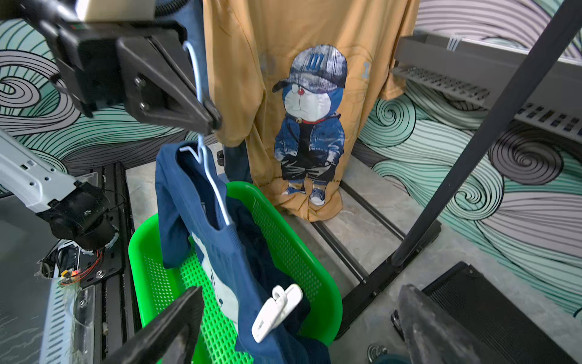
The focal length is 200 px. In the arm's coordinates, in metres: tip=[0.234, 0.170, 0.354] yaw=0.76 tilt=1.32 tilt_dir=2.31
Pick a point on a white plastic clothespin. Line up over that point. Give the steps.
White plastic clothespin: at (277, 307)
Where the gripper would land: (284, 355)
Gap right in the picture ≈ -0.009 m
Gap up in the picture ≈ 0.020 m
Picture right, in the arm's axes = (cos(yaw), sin(yaw)) = (cos(0.76), sin(0.76)) = (0.725, 0.689)
Picture up, in the arm's axes = (-sin(yaw), cos(yaw)) = (-0.689, 0.725)
Move = gap right * picture right + gap up * picture up = -0.009 * (0.725, 0.689) + 0.020 * (-0.689, 0.725) = (-0.020, 0.008) m
Target = tip + move = (0.234, 0.170) + (-0.020, 0.008) = (0.214, 0.178) m
Distance to move = sqrt((-0.020)^2 + 0.008^2) = 0.022 m
Lined up to begin with (within 0.02 m)? 0.022 >= 0.02, so no
